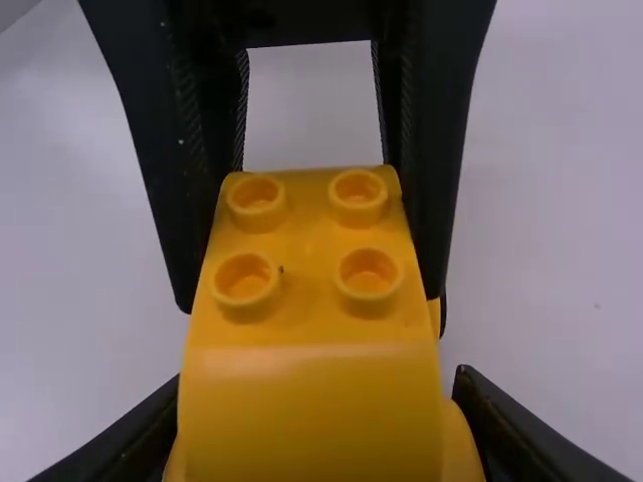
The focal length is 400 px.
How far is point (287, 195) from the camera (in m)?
0.07
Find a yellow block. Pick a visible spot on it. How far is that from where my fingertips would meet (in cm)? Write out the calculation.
Where the fingertips would meet: at (325, 390), depth ~ 9.5 cm
Yellow block: at (311, 377), depth ~ 5.2 cm
Forward = object depth - fingertip depth = 5.2 - 9.5 = -4.3 cm
Right of the fingertips ~ -0.2 cm
Down from the fingertips ~ -1.7 cm
Straight-line distance = sqrt(forward**2 + right**2 + down**2) = sqrt((-4.3)**2 + (-0.2)**2 + (-1.7)**2) = 4.6 cm
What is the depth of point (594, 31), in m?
0.23
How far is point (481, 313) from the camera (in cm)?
11.8
